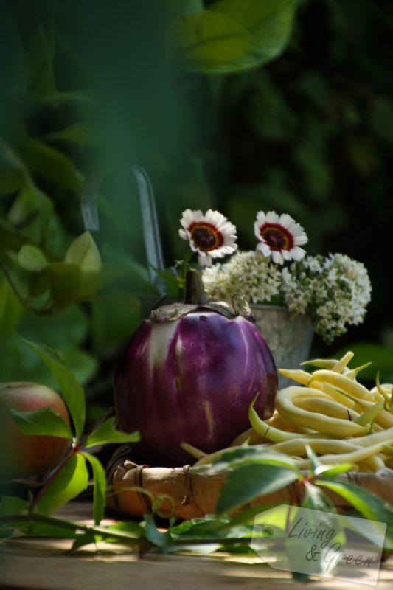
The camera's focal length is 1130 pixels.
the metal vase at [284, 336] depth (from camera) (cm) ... 96.5
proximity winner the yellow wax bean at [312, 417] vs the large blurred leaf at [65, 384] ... large blurred leaf
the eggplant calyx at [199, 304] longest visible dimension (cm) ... 7.1
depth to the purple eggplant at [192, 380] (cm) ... 79.6
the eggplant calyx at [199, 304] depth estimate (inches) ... 33.0
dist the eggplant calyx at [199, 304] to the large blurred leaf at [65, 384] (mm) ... 228
